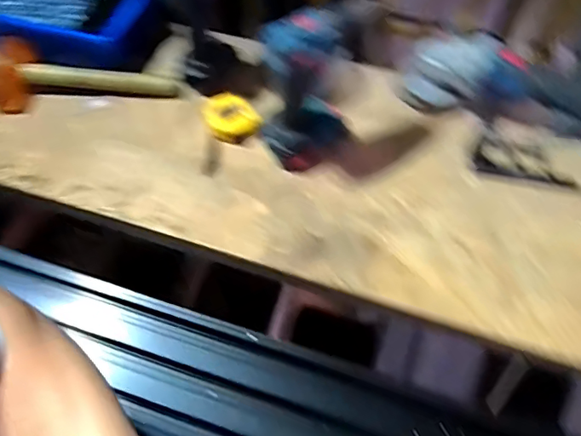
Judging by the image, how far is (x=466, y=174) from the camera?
0.738m

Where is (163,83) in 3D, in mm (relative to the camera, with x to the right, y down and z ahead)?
(-195, -206, 787)

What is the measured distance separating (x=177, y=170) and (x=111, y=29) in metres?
0.237

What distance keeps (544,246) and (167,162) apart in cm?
50.7

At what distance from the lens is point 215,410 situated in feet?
1.942

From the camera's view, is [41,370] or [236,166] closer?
[41,370]

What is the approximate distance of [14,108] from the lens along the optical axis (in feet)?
2.567

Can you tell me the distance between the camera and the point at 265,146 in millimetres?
741

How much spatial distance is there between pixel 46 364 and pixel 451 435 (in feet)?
1.326

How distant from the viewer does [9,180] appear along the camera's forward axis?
0.723 meters

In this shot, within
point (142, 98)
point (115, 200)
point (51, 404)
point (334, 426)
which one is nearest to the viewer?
point (51, 404)

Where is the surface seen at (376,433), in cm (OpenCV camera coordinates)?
(8.6, 22.1, 58.0)

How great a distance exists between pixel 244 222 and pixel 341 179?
0.147 metres

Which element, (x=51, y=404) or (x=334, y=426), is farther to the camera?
(x=334, y=426)

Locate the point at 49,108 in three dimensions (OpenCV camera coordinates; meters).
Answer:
(-0.375, -0.170, 0.789)

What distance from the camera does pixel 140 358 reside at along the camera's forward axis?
1.995ft

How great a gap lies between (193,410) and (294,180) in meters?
0.317

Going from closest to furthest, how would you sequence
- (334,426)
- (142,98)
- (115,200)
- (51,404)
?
(51,404)
(334,426)
(115,200)
(142,98)

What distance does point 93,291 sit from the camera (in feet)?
2.097

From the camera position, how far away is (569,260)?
2.237 ft

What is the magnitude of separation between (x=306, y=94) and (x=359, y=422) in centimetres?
40.2

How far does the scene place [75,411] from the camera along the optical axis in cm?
36.4
